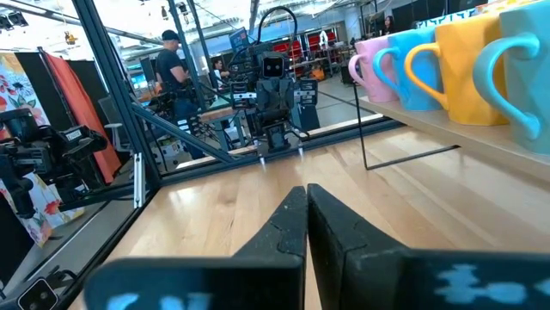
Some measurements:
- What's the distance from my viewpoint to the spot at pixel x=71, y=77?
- 3488 millimeters
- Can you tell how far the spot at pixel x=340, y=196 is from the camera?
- 495 millimeters
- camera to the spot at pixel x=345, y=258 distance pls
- 63 millimeters
